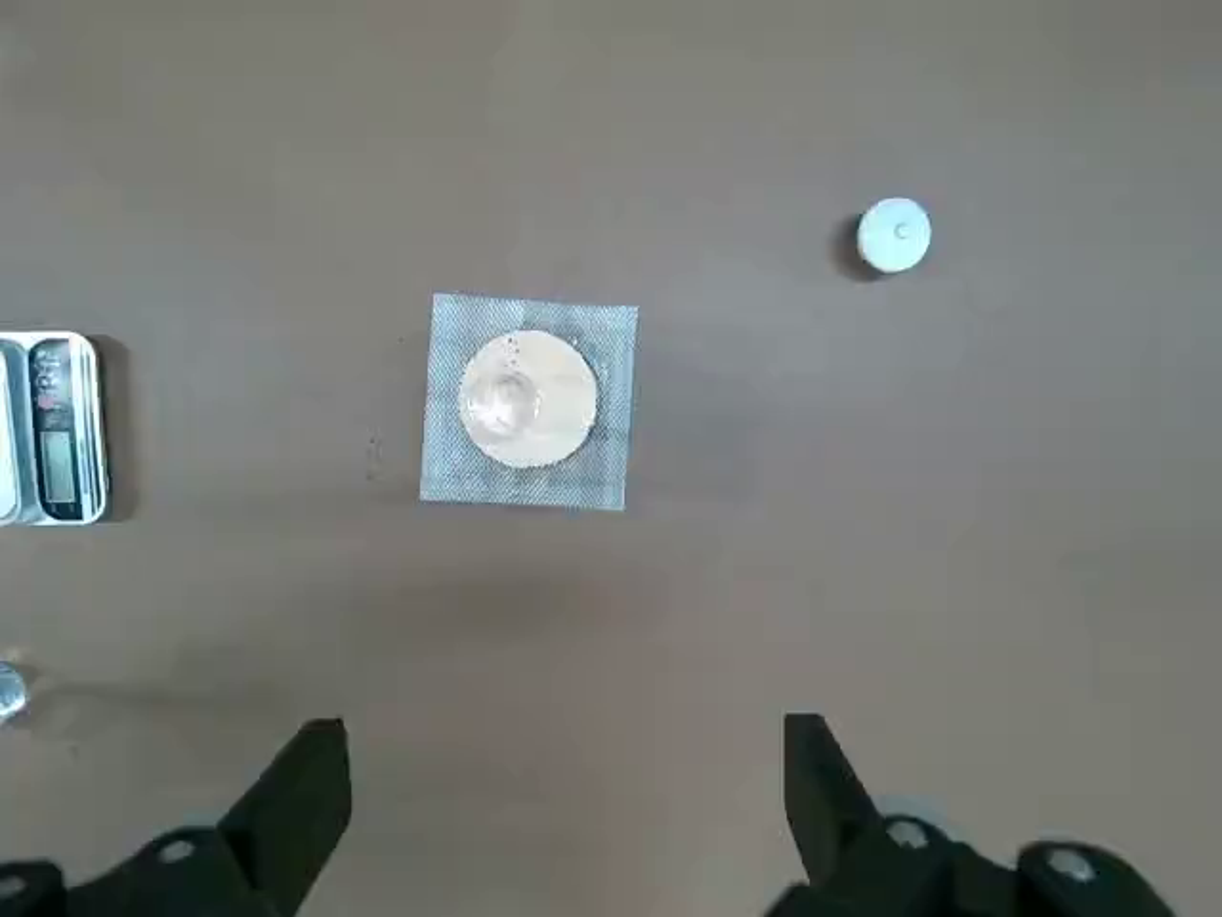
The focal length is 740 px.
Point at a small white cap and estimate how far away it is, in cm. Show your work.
Position in the image: (892, 230)
Opposite edges: (894, 199), (894, 272)
Apparent span = 272 − 199 = 73 px
Real span ≈ 5.1 cm
Depth = focal length × real span ÷ apparent span = 740 × 5.1 ÷ 73 = 51.7 cm
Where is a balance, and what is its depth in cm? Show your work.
Position in the image: (52, 447)
Opposite edges: (54, 333), (54, 524)
Apparent span = 524 − 333 = 191 px
Real span ≈ 14.7 cm
Depth = focal length × real span ÷ apparent span = 740 × 14.7 ÷ 191 = 57.0 cm
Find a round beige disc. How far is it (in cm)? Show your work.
Position in the image: (527, 392)
Opposite edges: (459, 399), (596, 399)
Apparent span = 596 − 459 = 137 px
Real span ≈ 8.2 cm
Depth = focal length × real span ÷ apparent span = 740 × 8.2 ÷ 137 = 44.3 cm
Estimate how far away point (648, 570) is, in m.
0.587
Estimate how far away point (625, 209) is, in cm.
56.2
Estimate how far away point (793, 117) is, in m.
0.554
